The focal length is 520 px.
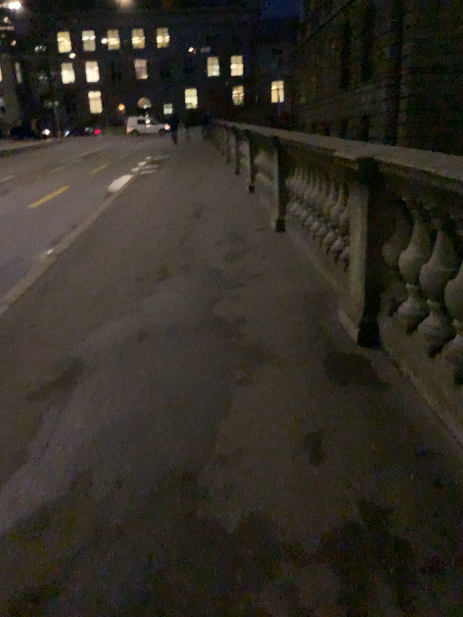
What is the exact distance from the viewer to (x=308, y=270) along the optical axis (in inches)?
175

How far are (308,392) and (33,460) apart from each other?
129 cm

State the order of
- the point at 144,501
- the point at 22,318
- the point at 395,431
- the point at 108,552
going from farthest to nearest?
1. the point at 22,318
2. the point at 395,431
3. the point at 144,501
4. the point at 108,552

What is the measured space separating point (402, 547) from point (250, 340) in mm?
1715

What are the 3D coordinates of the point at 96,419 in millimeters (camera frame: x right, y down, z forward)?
(-637, 560, 2457)

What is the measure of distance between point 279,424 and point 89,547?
0.95 m

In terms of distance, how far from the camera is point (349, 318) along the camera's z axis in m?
3.19

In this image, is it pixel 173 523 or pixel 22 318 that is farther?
pixel 22 318

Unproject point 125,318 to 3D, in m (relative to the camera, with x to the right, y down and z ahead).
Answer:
(-0.75, 0.12, 3.71)

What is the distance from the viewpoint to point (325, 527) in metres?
1.72

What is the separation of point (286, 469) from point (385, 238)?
144 cm

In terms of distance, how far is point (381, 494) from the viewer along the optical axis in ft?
6.01

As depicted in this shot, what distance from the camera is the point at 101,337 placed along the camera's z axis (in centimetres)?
342

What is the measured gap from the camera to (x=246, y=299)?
3.88 metres

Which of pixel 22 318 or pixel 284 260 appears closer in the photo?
pixel 22 318

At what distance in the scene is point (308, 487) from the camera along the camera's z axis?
1.91 meters

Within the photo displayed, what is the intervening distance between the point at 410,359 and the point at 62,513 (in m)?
1.65

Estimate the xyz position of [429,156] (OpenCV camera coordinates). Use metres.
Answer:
(0.86, -0.63, 2.24)

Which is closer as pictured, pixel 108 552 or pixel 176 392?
pixel 108 552

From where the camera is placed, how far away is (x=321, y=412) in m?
2.38

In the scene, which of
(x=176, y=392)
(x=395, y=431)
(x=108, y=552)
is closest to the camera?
(x=108, y=552)

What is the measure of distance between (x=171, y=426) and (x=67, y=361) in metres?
1.06

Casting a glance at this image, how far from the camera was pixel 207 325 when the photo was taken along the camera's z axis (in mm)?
3463
